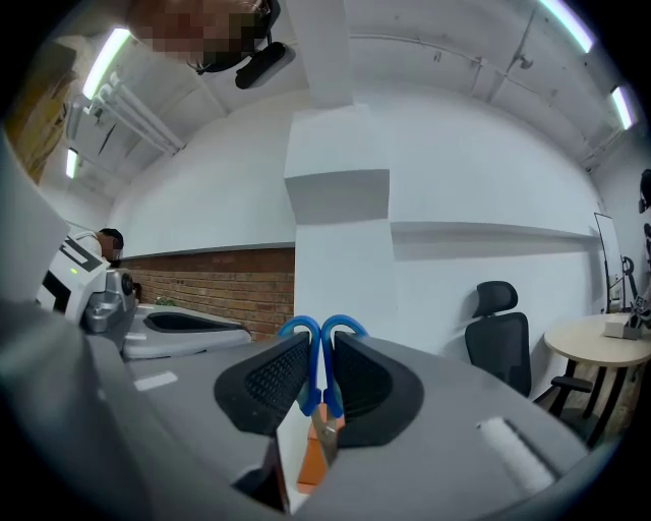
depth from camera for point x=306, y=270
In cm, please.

63.4 cm

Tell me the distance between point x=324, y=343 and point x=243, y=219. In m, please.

0.885 m

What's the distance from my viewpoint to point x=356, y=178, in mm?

535 mm

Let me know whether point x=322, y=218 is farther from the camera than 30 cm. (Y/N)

Y

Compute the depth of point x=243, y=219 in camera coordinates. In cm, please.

80.6 cm

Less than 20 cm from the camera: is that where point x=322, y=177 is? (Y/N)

N

